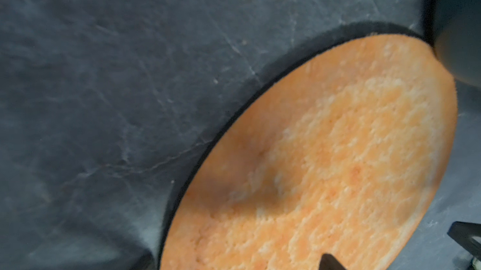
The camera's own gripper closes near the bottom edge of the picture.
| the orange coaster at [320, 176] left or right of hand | Right. |
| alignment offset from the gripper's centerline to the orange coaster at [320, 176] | 4.3 cm right, then 2.8 cm up. |
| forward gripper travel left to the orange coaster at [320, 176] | 2.4 cm. |
